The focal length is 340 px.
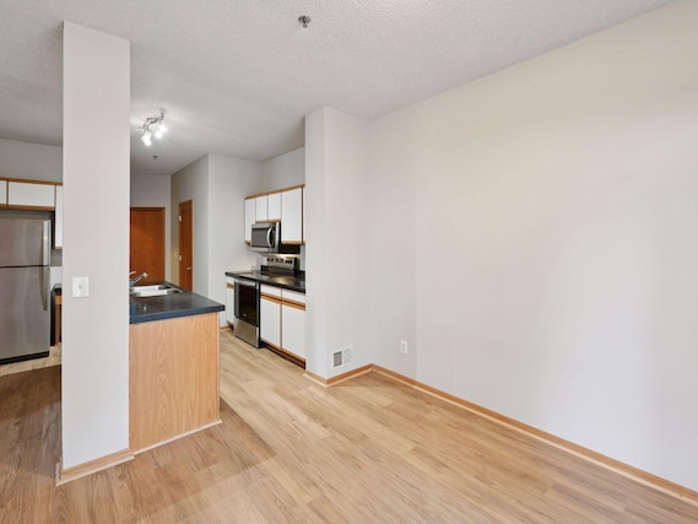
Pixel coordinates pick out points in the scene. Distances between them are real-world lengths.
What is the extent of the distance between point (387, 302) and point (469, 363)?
942 mm

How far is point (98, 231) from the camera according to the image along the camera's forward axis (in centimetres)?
188

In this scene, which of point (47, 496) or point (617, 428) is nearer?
point (47, 496)

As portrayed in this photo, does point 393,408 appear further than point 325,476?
Yes

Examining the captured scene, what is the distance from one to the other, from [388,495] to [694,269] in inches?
78.7

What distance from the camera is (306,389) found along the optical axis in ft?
10.0

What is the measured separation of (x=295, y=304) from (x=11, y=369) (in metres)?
3.03

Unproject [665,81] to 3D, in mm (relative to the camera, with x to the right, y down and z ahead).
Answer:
(1706, -976, 1921)

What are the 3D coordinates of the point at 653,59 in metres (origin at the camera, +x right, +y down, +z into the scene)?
(1.67, -1.12, 1.95)

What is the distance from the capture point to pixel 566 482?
197 centimetres

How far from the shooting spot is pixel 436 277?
2957mm

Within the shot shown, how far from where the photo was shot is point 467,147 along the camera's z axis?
2.74 m

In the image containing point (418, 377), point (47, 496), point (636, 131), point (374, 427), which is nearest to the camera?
point (47, 496)

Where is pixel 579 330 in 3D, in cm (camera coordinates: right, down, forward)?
(146, 44, 222)

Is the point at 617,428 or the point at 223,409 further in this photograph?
the point at 223,409

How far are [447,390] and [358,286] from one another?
1231 millimetres

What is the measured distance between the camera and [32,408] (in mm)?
2584

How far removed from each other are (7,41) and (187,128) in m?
1.66

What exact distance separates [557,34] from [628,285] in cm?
156

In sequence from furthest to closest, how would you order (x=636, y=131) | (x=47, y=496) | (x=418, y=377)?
(x=418, y=377), (x=636, y=131), (x=47, y=496)

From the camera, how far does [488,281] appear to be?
8.64 feet

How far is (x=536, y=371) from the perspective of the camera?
94.6 inches

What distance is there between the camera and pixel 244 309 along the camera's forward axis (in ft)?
14.5
